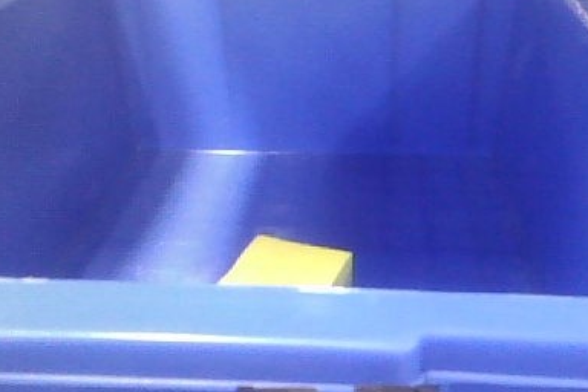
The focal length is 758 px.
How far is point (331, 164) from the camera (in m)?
0.636
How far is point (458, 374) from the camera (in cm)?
18.2
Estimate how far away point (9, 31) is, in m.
0.446
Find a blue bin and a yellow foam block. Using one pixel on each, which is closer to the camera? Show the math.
Blue bin: pixel (337, 334), depth ≈ 17.7 cm
Yellow foam block: pixel (291, 262), depth ≈ 39.9 cm
Compare the depths: 17.7 < 39.9
Closer to the camera: blue bin
